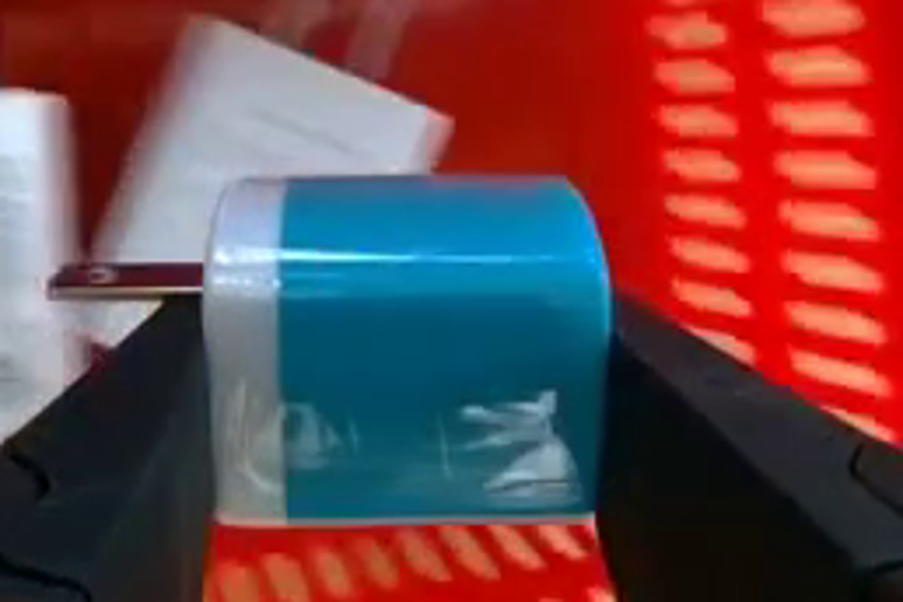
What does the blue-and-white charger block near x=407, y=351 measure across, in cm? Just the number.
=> 3.3
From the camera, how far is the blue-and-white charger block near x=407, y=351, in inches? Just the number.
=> 3.8
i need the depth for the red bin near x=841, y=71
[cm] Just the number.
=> 14.8
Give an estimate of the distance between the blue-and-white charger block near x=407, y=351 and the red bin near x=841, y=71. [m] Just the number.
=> 0.085
